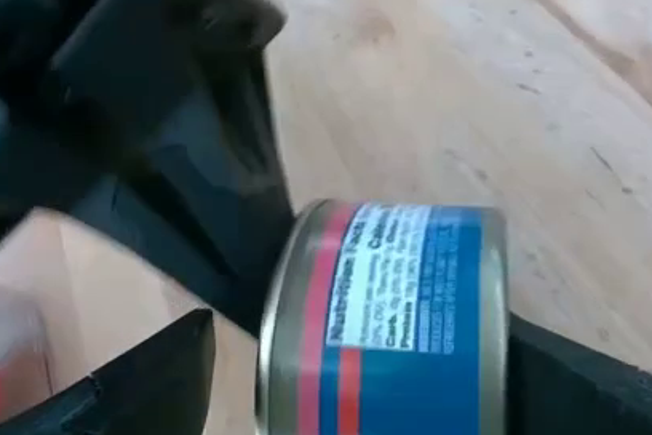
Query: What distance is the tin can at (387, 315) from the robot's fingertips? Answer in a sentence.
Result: The tin can at (387, 315) sits 0.8 in from the gripper's fingertips.
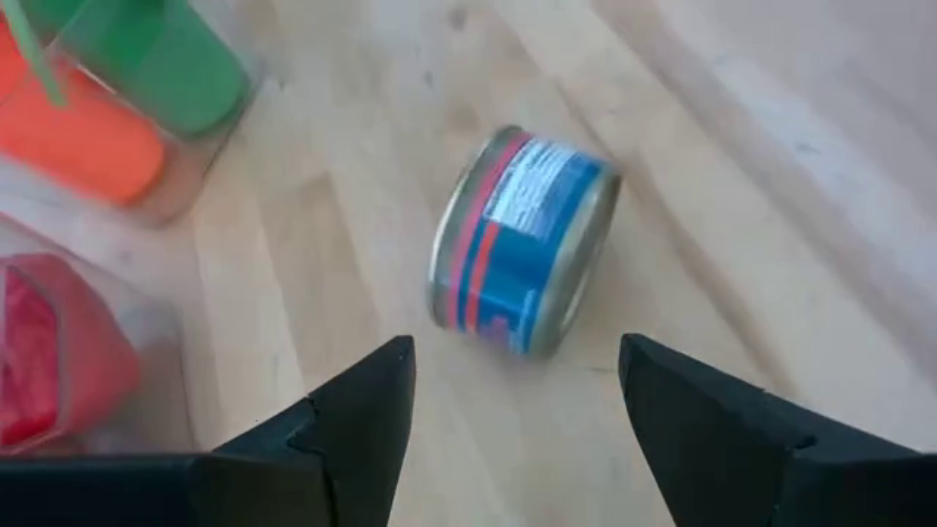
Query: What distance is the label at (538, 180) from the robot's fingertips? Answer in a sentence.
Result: The label at (538, 180) sits 2.9 in from the gripper's fingertips.
